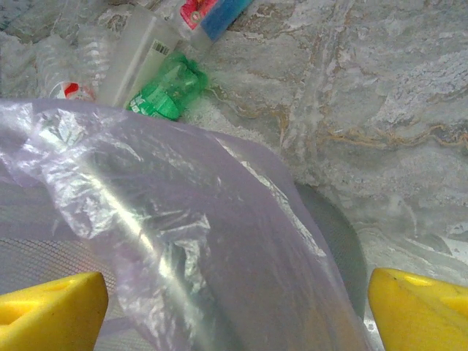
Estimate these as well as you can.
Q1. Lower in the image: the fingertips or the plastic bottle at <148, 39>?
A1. the fingertips

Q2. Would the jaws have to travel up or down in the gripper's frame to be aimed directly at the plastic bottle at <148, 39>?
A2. up

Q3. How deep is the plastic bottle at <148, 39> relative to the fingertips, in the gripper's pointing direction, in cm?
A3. 35.2 centimetres

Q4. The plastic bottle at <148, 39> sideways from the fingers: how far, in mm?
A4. 115 millimetres to the left

